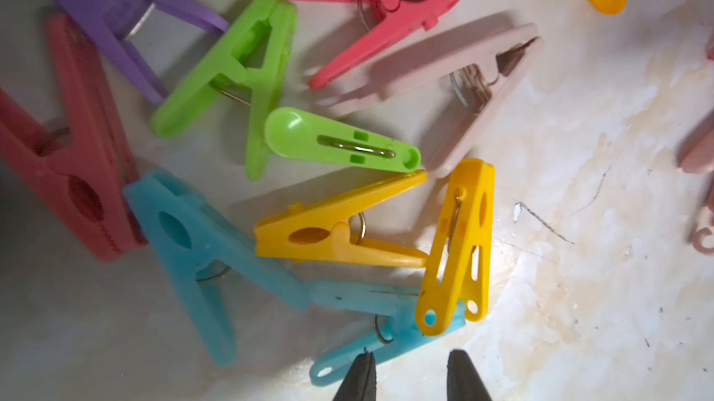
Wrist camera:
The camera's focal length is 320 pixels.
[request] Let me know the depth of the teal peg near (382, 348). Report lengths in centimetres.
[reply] 11.3 centimetres
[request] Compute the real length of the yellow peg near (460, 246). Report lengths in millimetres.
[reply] 49 millimetres
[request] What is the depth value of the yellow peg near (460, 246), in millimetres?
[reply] 103 millimetres
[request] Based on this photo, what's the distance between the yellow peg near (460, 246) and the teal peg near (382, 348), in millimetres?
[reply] 45 millimetres
